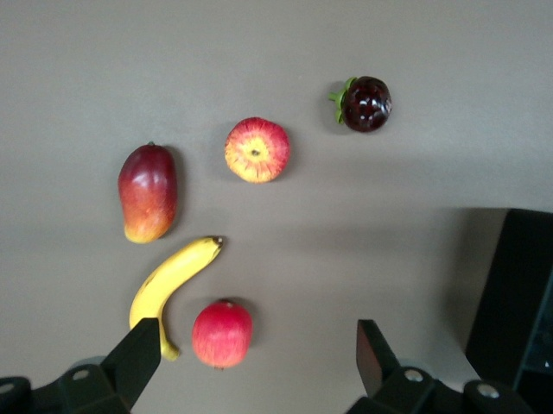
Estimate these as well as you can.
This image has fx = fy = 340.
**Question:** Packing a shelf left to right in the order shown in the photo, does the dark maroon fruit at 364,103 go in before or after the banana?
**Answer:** after

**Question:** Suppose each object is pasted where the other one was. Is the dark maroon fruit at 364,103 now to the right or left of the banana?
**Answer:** left

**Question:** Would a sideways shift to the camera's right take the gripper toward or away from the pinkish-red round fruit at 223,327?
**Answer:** away from

